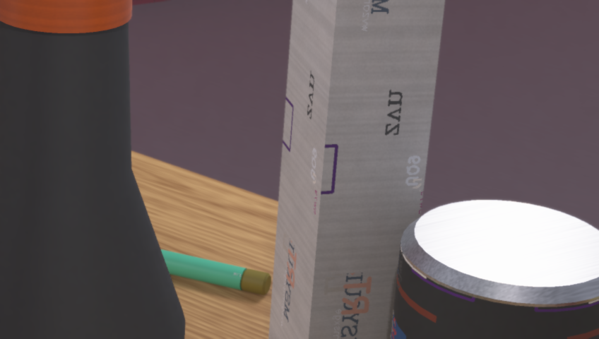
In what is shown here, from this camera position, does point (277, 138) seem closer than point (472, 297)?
No

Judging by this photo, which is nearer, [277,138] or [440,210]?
[440,210]

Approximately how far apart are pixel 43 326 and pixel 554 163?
2.407 meters

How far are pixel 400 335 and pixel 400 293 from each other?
1.4 centimetres

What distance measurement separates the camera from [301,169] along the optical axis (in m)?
0.514

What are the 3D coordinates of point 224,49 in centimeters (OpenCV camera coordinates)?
(-16.6, -26.5, 316.1)

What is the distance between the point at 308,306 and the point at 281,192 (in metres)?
0.050

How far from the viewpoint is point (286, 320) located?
0.542m

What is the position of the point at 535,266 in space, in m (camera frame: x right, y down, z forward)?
(0.075, 0.031, 0.454)

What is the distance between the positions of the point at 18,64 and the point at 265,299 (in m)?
0.366

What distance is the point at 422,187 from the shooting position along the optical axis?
50.4cm

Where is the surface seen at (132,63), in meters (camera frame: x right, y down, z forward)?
(-0.353, -0.223, 3.024)

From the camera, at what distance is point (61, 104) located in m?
0.305

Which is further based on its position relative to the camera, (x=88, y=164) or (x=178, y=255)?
(x=178, y=255)

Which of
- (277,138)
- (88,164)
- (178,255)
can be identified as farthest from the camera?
(277,138)

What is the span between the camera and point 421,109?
0.491 meters

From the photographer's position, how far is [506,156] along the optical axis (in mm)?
2677

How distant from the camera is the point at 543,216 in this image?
1.612 feet

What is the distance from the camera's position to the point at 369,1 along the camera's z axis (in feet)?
1.543

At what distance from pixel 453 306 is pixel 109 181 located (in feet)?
0.533

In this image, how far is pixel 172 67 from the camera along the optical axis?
118.95 inches

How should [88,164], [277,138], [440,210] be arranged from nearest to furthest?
1. [88,164]
2. [440,210]
3. [277,138]

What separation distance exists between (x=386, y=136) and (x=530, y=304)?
8.5 cm
